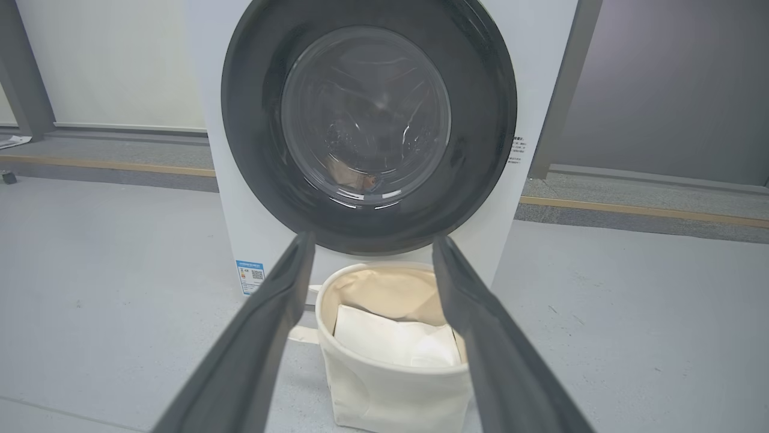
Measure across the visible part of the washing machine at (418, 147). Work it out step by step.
Real size ≈ 59.0 cm
Endpoints: (210, 147), (534, 147)
Apparent size = 534 - 210 = 324 px
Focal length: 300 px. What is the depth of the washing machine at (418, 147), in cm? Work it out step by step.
Depth = focal length × real size / apparent size = 300 × 59.0 / 324 = 54.6 cm
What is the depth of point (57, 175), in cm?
142.1
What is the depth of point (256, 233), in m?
0.648
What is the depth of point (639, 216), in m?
1.209
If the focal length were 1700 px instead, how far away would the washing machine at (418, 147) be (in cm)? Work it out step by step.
Depth = focal length × real size / apparent size = 1700 × 59.0 / 324 = 309.6 cm
